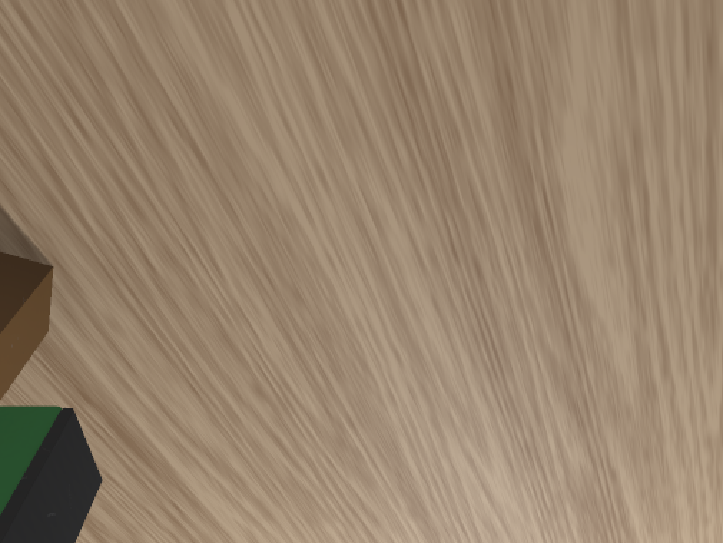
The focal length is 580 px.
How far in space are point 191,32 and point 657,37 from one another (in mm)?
105

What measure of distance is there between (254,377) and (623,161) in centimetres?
12.9

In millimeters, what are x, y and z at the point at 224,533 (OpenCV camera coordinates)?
(-58, 111, 249)

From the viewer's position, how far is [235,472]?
0.22 meters

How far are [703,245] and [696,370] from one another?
50 millimetres

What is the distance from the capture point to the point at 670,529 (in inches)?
9.46

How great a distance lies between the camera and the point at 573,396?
19.6 cm

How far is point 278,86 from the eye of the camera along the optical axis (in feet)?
0.45

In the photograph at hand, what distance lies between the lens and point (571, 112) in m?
0.14

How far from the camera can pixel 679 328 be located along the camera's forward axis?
0.584 feet

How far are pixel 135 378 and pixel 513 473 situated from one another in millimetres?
141

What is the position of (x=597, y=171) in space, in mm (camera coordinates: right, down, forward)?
(60, -26, 148)

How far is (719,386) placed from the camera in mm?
192

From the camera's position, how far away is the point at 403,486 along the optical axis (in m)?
0.23

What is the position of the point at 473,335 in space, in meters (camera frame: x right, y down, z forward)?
(0.035, 0.020, 0.181)

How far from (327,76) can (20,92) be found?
0.07m

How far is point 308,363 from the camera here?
19.0 cm
